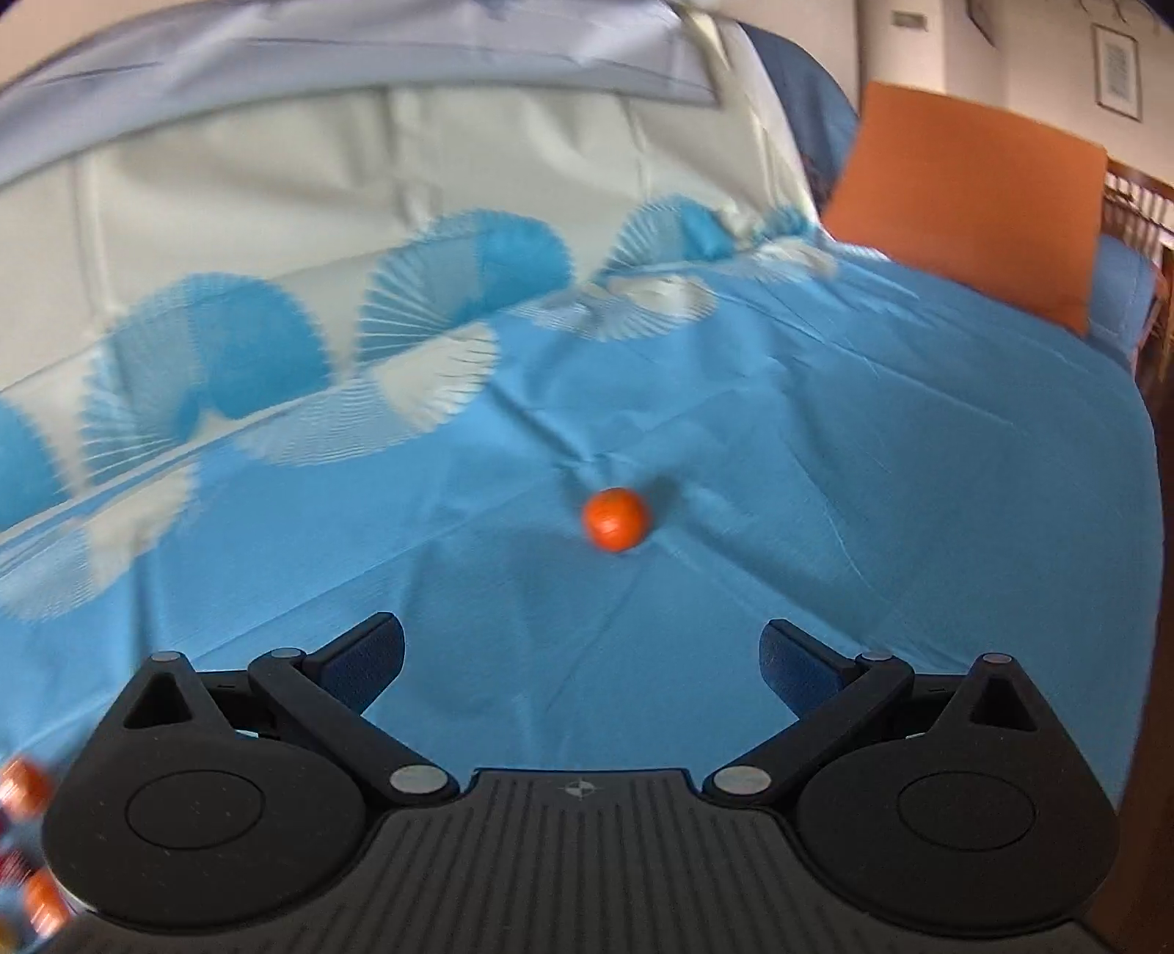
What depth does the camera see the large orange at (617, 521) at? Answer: 11.6 in
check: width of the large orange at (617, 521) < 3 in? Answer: Yep
